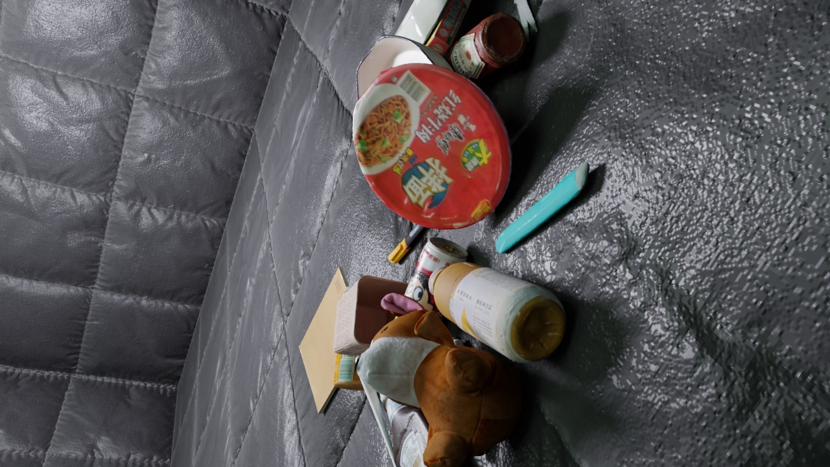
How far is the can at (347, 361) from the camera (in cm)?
87.4
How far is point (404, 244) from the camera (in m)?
0.825
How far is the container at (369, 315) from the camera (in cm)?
79.6
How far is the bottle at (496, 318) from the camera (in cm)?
57.7
